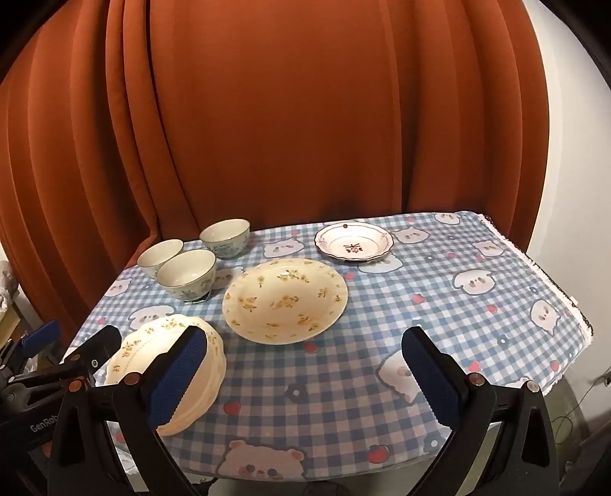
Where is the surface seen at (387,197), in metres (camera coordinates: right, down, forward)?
(0.240, -0.183, 0.628)

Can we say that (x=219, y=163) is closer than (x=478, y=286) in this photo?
No

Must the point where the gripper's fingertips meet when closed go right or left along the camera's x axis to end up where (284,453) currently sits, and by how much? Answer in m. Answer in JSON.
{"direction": "left", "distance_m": 0.022}

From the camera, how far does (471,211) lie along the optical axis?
0.625 m

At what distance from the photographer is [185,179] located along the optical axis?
55.3 centimetres

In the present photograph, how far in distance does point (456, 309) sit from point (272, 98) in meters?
0.598

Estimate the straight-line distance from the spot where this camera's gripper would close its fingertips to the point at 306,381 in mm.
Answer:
192

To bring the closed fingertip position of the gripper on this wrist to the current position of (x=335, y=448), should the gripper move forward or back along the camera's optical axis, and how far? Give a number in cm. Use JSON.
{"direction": "forward", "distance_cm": 6.9}

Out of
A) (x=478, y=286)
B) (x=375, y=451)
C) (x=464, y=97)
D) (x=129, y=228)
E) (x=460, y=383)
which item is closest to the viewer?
(x=460, y=383)

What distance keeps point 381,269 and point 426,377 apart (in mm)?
401

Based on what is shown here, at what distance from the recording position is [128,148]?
437mm

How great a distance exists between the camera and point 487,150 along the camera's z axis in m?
0.525

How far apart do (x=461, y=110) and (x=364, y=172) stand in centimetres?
38.6

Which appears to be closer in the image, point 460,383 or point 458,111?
point 460,383

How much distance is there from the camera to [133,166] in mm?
468

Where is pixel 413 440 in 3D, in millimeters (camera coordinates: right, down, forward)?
(125, 203, 188)

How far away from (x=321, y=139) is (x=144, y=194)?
498 millimetres

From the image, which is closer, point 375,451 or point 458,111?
point 375,451

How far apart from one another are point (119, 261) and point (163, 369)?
78.1cm

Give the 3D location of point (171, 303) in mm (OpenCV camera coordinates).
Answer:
(-275, 87, 430)

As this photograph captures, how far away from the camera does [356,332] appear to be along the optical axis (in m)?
0.339

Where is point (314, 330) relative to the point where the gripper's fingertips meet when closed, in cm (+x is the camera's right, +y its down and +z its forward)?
(1.3, 5.7, 18.1)

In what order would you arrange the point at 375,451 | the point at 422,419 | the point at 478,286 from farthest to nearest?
the point at 478,286
the point at 422,419
the point at 375,451

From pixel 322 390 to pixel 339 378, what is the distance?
0.091ft

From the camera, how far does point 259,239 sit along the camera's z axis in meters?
0.627

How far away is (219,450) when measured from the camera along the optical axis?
197mm

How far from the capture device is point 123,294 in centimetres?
46.6
